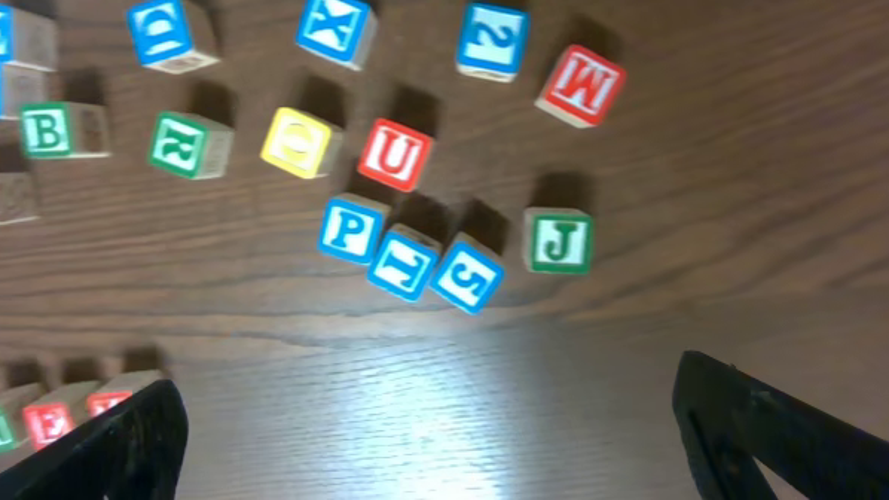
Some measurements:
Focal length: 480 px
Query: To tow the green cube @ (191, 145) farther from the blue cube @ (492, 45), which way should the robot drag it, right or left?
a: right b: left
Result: b
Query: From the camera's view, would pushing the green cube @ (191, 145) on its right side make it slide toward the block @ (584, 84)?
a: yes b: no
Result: b
